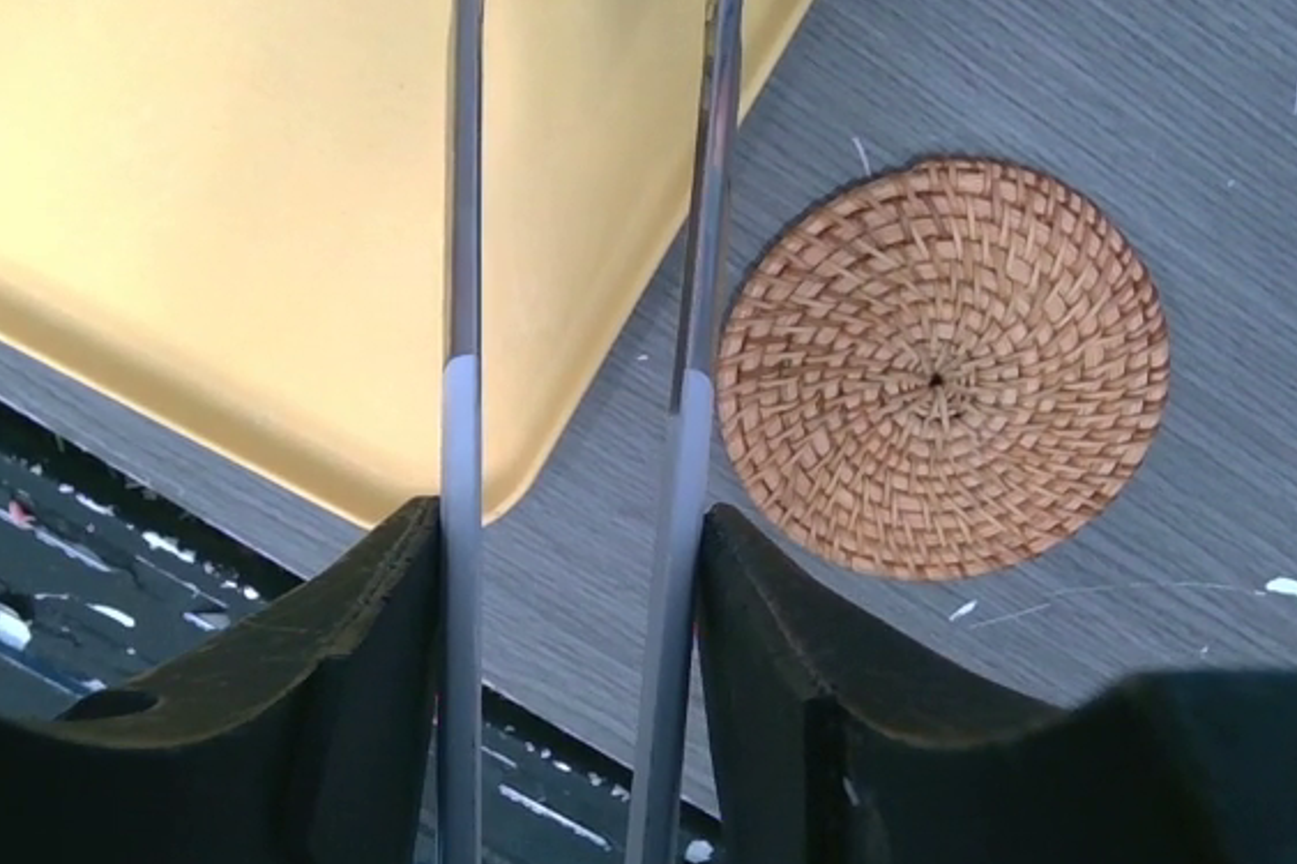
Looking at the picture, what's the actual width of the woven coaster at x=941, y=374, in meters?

0.105m

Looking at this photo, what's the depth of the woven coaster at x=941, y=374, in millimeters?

240mm

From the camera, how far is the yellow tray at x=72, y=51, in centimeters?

23.3cm

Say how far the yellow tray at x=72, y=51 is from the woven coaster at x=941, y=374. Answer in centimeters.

22.0cm

